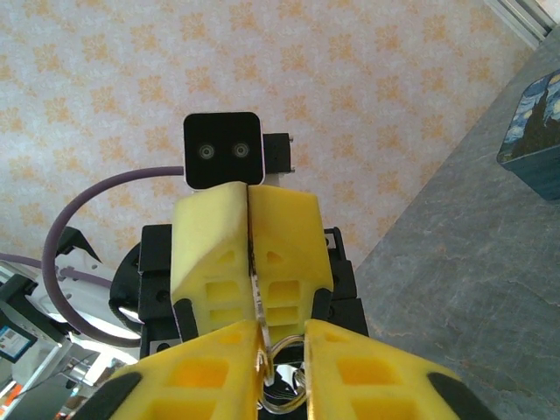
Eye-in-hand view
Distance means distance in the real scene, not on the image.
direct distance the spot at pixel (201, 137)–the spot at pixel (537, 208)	39.2 cm.
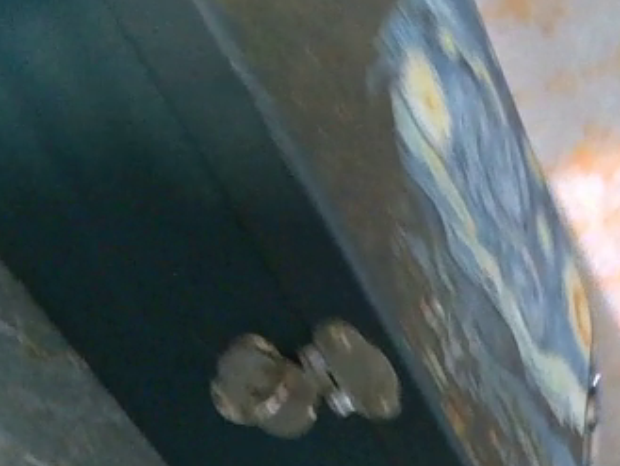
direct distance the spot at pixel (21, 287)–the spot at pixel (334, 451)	7.2 cm.
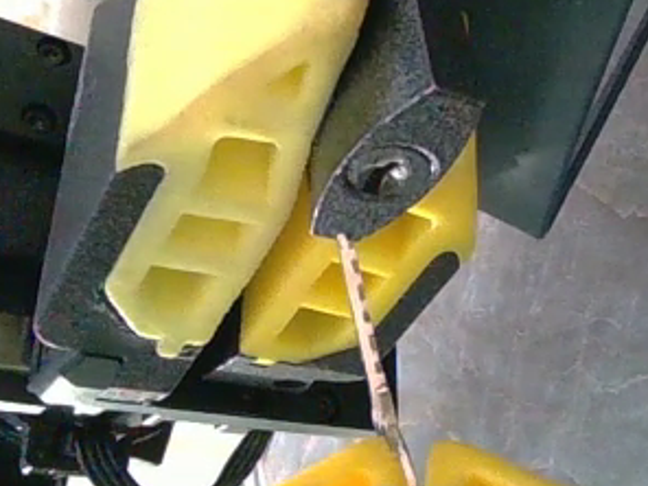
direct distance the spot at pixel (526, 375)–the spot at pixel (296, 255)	17.7 cm.
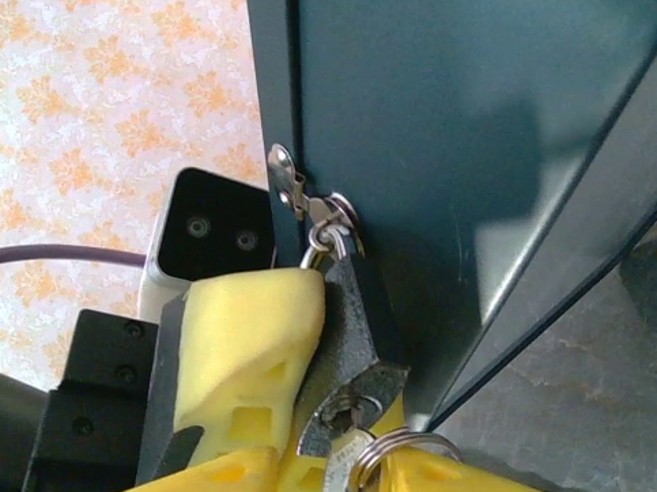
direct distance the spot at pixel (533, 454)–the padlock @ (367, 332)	18.9 cm.
